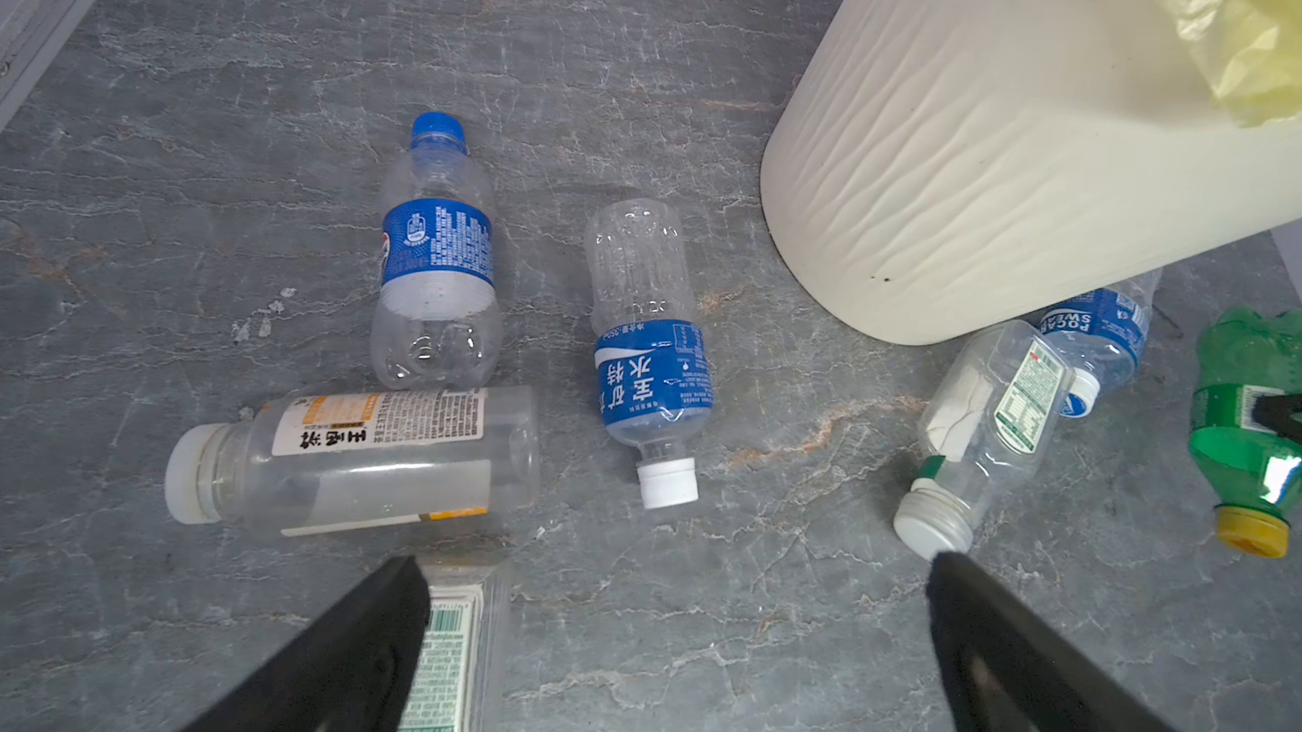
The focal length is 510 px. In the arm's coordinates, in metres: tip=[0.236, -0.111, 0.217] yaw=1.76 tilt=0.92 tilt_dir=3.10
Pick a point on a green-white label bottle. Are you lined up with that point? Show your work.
Green-white label bottle: at (451, 652)
Where the gripper would land, going straight down: (552, 562)
Offset right in the picture ≈ -0.047 m
Offset up in the picture ≈ -0.037 m
Picture right, in the arm's axes = (cos(yaw), sin(yaw)) = (cos(1.76), sin(1.76)) = (-0.188, 0.982)
Picture up, in the arm's axes = (-sin(yaw), cos(yaw)) = (-0.982, -0.188)
Move = offset right · picture right + offset up · picture up = -0.047 · (-0.188, 0.982) + (-0.037) · (-0.982, -0.188) = (0.045, -0.039) m
Target = tip + move = (0.236, -0.111) + (0.045, -0.039) = (0.281, -0.150) m
Length of the move = √(0.045² + (-0.039)²) = 0.060 m
Lined up (within 0.02 m)? 0.060 ≥ 0.02, so no
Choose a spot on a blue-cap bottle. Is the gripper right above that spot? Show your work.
Blue-cap bottle: at (436, 263)
Where the gripper would land, going straight down: (552, 562)
Offset right in the picture ≈ -0.075 m
Offset up in the picture ≈ 0.131 m
Picture right, in the arm's axes = (cos(yaw), sin(yaw)) = (cos(1.76), sin(1.76)) = (-0.188, 0.982)
Picture up, in the arm's axes = (-sin(yaw), cos(yaw)) = (-0.982, -0.188)
Move = offset right · picture right + offset up · picture up = -0.075 · (-0.188, 0.982) + 0.131 · (-0.982, -0.188) = (-0.115, -0.098) m
Target = tip + move = (0.236, -0.111) + (-0.115, -0.098) = (0.121, -0.209) m
Length of the move = √((-0.115)² + (-0.098)²) = 0.151 m
Lined up (within 0.02 m)? 0.151 ≥ 0.02, so no
